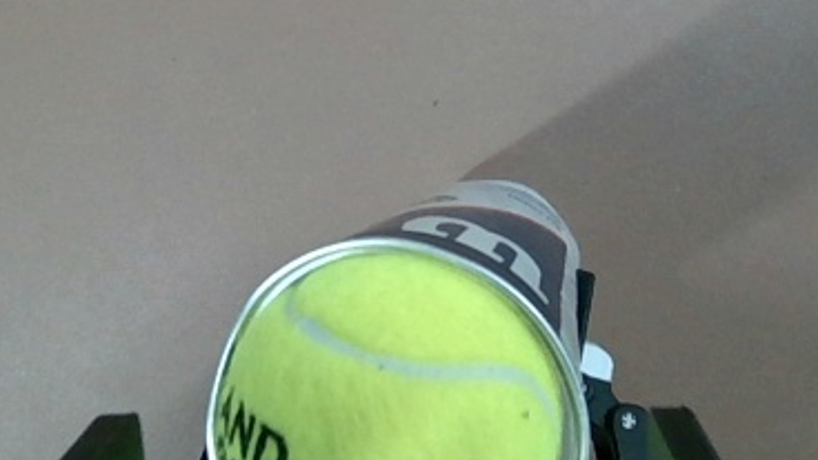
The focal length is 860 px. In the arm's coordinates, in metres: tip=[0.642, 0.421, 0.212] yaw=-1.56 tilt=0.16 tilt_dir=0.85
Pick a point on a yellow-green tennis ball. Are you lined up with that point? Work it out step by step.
Yellow-green tennis ball: at (387, 425)
Going straight down, the gripper lands at: (397, 425)
Error right in the picture ≈ 0.000 m
Error up in the picture ≈ 0.003 m
Picture right, in the arm's axes = (cos(yaw), sin(yaw)) = (cos(-1.56), sin(-1.56)) = (0.011, -1.000)
Picture up, in the arm's axes = (-sin(yaw), cos(yaw)) = (1.000, 0.011)
Move = error right · picture right + error up · picture up = 0.000 · (0.011, -1.000) + 0.003 · (1.000, 0.011) = (0.003, 0.000) m
New position = tip + move = (0.642, 0.421) + (0.003, 0.000) = (0.645, 0.421) m
Distance to move = √(0.003² + 0.000²) = 0.003 m
Lined up (within 0.02 m)? 0.003 < 0.02, so yes
